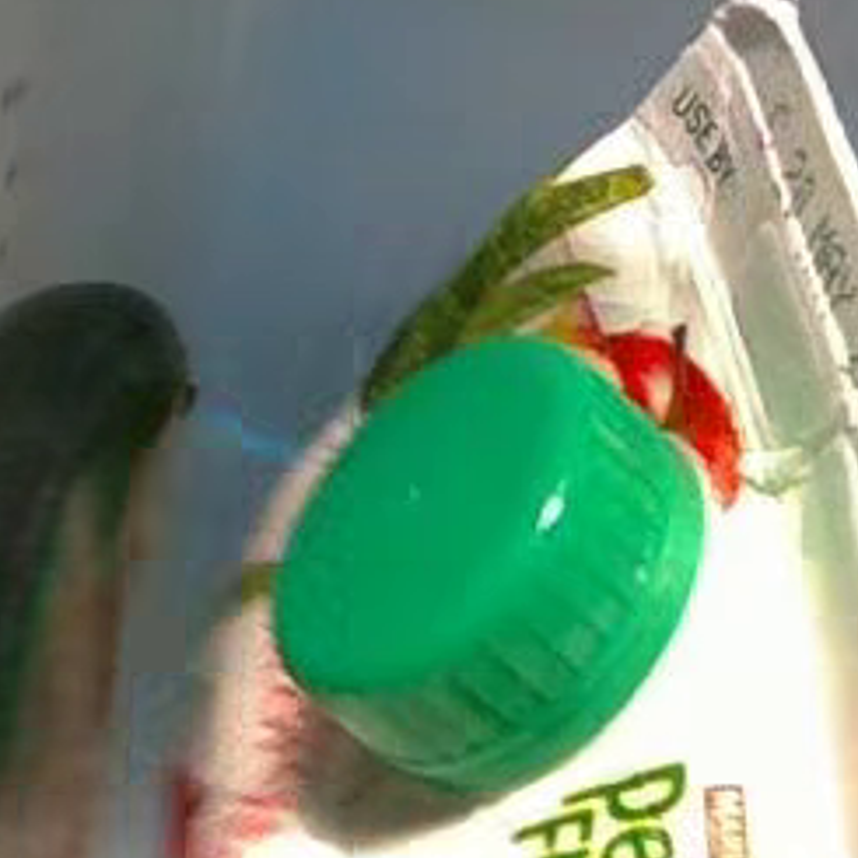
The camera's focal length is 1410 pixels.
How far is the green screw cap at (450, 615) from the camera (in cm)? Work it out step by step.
Actual size ≈ 2.4 cm
Opposite edges: (351, 730), (632, 404)
Size in pixels = √((632 - 351)² + (730 - 404)²) = 430 px
Distance from the camera = focal length × actual size / size in pixels = 1410 × 2.4 / 430 = 7.9 cm
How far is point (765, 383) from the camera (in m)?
0.08
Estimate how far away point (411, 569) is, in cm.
7.8
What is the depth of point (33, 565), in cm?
6.8
